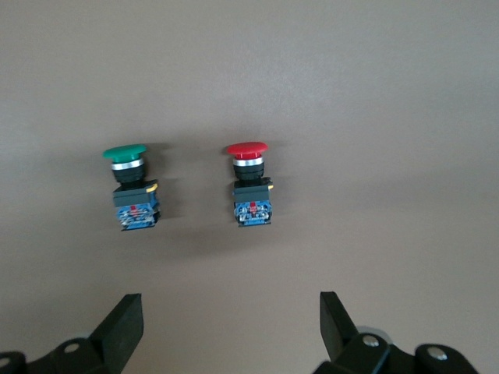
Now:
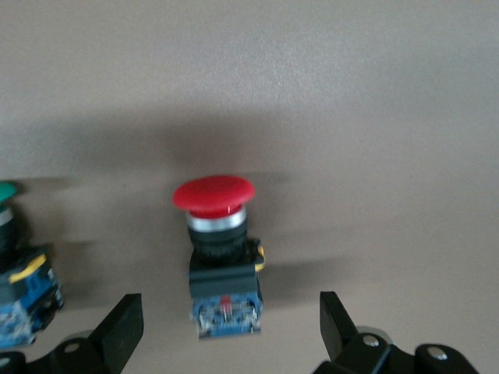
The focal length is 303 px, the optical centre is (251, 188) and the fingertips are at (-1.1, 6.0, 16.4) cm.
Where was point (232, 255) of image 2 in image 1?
[256, 180]
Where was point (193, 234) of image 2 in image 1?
[236, 168]
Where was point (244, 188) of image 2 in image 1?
[263, 146]
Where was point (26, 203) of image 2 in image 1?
[147, 156]
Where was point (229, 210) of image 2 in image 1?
[256, 154]
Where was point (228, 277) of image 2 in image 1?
[253, 191]
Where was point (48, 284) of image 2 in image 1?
[156, 201]
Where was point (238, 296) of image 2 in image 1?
[259, 202]
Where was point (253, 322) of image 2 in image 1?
[267, 218]
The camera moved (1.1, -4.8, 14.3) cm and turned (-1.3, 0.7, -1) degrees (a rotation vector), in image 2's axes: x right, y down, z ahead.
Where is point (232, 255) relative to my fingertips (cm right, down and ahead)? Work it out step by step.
Match in image 1: (256, 180)
Lens distortion: small
Corrected for the turn = (256, 180) rotated by (1.3, -0.7, 1) degrees = (252, 173)
Parallax in y = 173 - 255 = -82 px
Pixels from centre = 173 - 188 = -15 px
Depth = (focal length * move down - pixels from centre * move ahead) / parallax = (303 * (-4.8) - (-15) * 14.3) / (-82) = (-1454.4 - (-214.5)) / (-82) = -1239.9 / (-82) = 15.1 cm
Right of the camera = (x - centre x) * depth / focal length = (232 - 251) * 15.1 / 303 = -0.9 cm
Down from the camera = (y - centre y) * depth / focal length = (255 - 188) * 15.1 / 303 = 3.3 cm
Offset = (right, down, depth) - fingertips = (-0.9, 3.3, 15.1) - (-1.1, 6.0, 16.4) = (0.2, -2.7, -1.3) cm
Between the fingers? no
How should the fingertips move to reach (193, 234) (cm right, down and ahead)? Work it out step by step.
Match in image 1: (236, 168)
Lens distortion: small
Corrected for the turn = (236, 168) rotated by (1.3, -0.7, 1) degrees = (233, 161)
Parallax in y = 161 - 234 = -73 px
Pixels from centre = 161 - 188 = -27 px
Depth = (focal length * move down - pixels from centre * move ahead) / parallax = (303 * (-4.8) - (-27) * 14.3) / (-73) = (-1454.4 - (-386.1)) / (-73) = -1068.3 / (-73) = 14.6 cm
Right of the camera = (x - centre x) * depth / focal length = (193 - 251) * 14.6 / 303 = -2.8 cm
Down from the camera = (y - centre y) * depth / focal length = (234 - 188) * 14.6 / 303 = 2.2 cm
Offset = (right, down, depth) - fingertips = (-2.8, 2.2, 14.6) - (-1.1, 6.0, 16.4) = (-1.7, -3.8, -1.8) cm
Between the fingers? no
